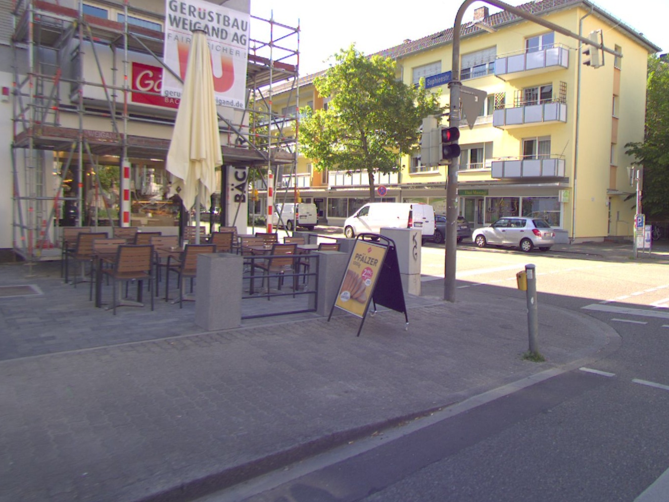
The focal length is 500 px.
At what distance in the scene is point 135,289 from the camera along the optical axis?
26.4ft

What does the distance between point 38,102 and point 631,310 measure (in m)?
12.0

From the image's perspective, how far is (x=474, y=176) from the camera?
30.0 m

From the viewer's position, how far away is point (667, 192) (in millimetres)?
26301

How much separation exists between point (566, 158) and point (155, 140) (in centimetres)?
2180

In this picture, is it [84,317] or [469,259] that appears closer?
[84,317]

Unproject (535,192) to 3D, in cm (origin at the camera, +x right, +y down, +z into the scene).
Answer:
(1117, -312, 2687)

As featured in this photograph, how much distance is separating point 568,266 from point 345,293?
10.3m

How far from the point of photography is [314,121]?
29.6 m

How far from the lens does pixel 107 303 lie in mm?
6976

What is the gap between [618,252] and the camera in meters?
20.2

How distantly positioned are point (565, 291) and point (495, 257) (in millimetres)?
6743

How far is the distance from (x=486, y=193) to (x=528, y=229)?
338 inches

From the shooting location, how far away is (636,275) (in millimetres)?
12429

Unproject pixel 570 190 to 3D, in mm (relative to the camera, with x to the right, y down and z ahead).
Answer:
(12232, -3019, 24990)

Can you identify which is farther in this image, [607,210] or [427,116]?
[607,210]

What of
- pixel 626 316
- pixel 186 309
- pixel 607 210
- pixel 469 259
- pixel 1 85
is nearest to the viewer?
pixel 186 309

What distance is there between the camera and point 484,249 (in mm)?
21172

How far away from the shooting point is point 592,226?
26.4 metres

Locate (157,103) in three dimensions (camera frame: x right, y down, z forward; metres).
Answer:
(-3.82, -3.09, 11.11)

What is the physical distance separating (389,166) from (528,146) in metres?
8.75

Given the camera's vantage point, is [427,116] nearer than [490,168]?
Yes

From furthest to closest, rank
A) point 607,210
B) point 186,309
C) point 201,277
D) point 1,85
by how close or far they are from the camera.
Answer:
point 607,210 > point 1,85 > point 186,309 > point 201,277
